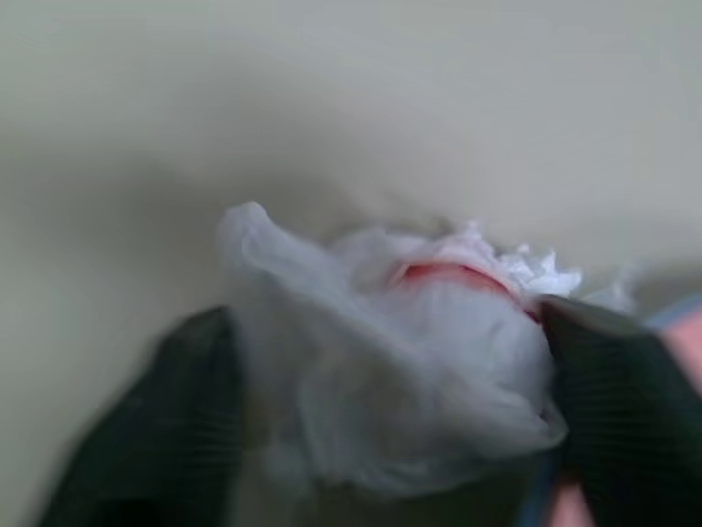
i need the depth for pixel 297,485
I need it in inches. 3.7 inches
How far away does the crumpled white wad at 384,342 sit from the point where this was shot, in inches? 3.2 inches
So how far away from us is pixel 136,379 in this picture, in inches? 2.8 inches
